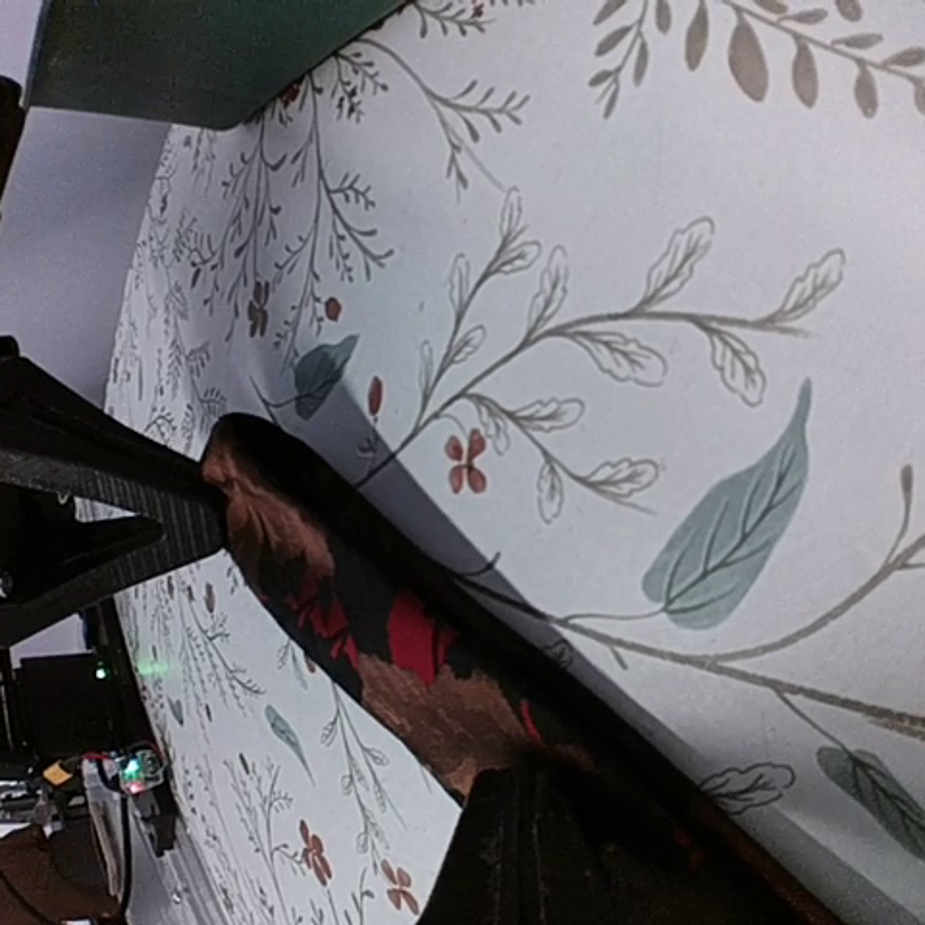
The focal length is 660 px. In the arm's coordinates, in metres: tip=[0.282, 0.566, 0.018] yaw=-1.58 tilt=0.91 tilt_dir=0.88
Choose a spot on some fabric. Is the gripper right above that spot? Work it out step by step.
Fabric: at (698, 317)
Spot straight below the gripper: (551, 782)
Gap right in the picture ≈ 0.028 m
Gap up in the picture ≈ 0.069 m
Picture right, in the arm's axes = (cos(yaw), sin(yaw)) = (cos(-1.58), sin(-1.58)) = (-0.009, -1.000)
Picture up, in the arm's axes = (-sin(yaw), cos(yaw)) = (1.000, -0.009)
Move = gap right × picture right + gap up × picture up = 0.028 × (-0.009, -1.000) + 0.069 × (1.000, -0.009) = (0.069, -0.029) m
Target = tip + move = (0.282, 0.566) + (0.069, -0.029) = (0.351, 0.537) m
Length of the move = √(0.069² + (-0.029)²) = 0.075 m
Lined up (within 0.02 m)? 0.075 ≥ 0.02, so no
